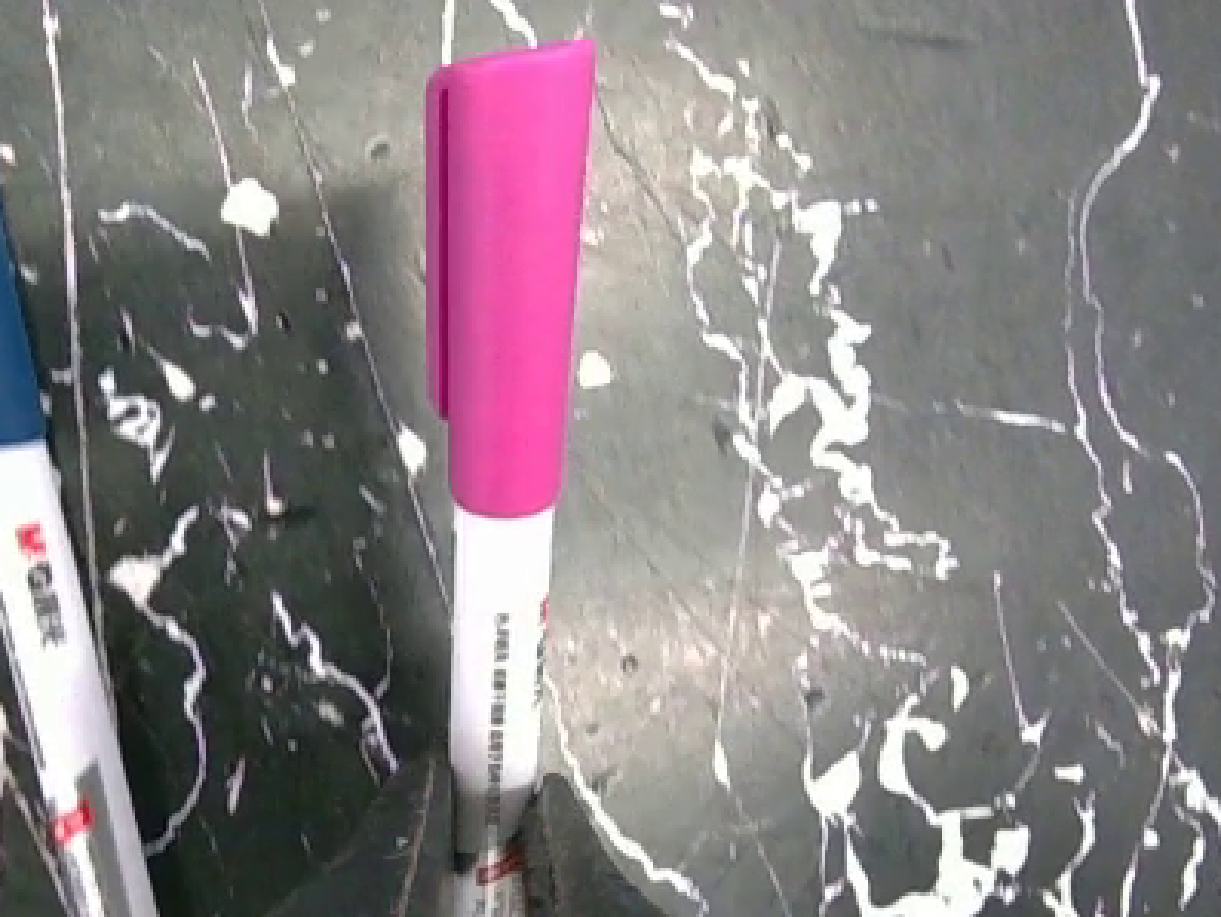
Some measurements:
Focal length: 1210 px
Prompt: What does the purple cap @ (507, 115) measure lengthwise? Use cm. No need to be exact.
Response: About 4cm.

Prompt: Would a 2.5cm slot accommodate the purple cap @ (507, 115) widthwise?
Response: Yes.

